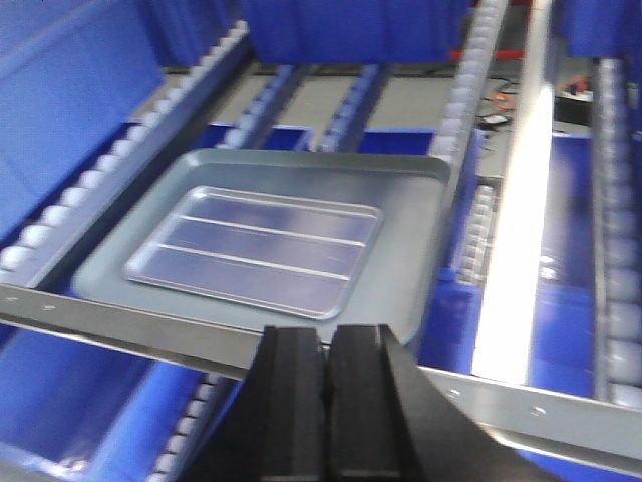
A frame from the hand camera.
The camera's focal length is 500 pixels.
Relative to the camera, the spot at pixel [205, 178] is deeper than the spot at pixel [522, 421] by 298 mm.
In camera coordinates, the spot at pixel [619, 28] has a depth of 621 mm.
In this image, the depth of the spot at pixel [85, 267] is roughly 515 mm.
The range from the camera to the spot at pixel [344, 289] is 447 mm.
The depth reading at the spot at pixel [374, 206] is 525 mm.
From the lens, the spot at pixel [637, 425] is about 311 mm away.
